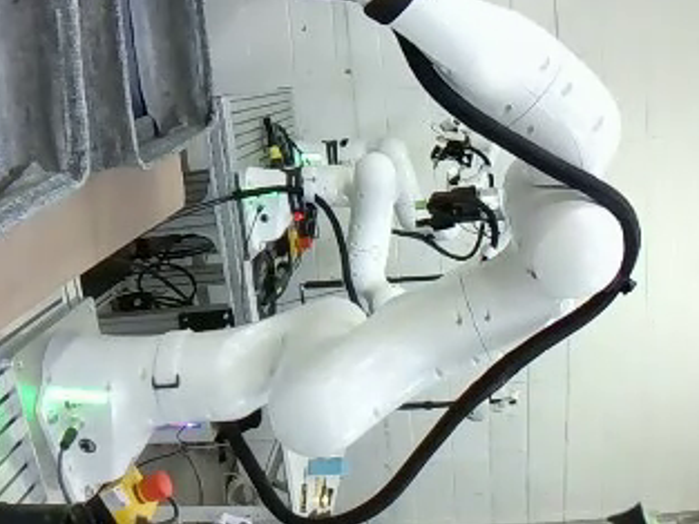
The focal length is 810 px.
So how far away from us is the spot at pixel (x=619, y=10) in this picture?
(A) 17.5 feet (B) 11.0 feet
(B)
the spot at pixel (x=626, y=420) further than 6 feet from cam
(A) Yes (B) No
(A)
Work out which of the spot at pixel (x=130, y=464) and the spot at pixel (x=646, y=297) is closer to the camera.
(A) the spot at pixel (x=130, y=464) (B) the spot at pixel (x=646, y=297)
(A)
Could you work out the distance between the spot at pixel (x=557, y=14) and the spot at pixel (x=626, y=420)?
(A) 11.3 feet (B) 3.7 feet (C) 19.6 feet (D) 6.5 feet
(D)
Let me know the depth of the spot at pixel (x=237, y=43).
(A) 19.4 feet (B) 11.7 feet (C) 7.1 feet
(B)
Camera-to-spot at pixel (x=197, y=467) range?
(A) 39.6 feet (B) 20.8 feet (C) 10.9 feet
(C)
